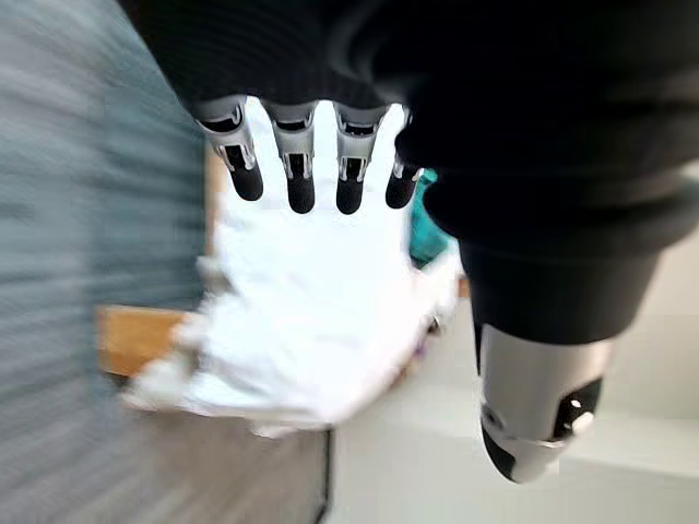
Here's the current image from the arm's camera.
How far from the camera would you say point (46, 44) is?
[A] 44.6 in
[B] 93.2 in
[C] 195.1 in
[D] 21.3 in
D
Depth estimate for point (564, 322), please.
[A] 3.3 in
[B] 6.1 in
A
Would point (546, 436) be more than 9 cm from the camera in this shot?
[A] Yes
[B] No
A
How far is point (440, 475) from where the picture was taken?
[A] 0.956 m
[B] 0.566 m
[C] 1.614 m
C
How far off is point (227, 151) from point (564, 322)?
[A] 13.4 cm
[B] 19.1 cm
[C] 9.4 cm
A
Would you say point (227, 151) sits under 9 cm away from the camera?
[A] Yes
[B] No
B
